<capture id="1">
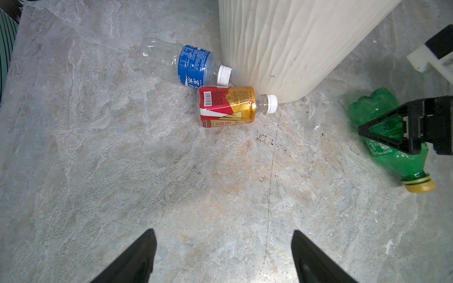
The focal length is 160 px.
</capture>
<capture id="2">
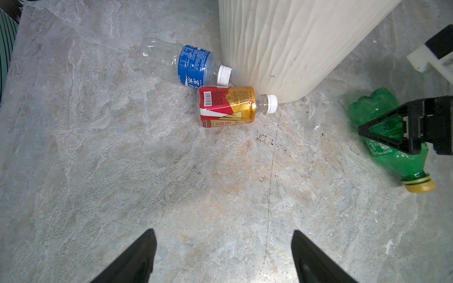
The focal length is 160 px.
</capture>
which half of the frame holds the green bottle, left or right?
right

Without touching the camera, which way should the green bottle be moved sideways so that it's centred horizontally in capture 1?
left

